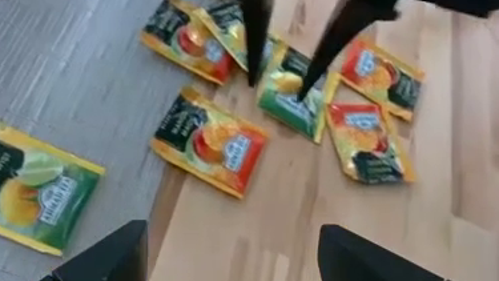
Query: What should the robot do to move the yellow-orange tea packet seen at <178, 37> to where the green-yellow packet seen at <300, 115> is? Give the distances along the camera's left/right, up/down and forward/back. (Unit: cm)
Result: 9.8 to the right, then 6.2 down, then 0.1 forward
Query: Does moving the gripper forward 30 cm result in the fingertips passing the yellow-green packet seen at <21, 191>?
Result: Yes
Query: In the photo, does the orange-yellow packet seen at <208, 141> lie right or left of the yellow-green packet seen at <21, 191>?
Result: right
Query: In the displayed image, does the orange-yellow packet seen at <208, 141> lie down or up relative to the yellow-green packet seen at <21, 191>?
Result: up
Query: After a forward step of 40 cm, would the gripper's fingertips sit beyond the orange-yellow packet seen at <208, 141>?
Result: Yes
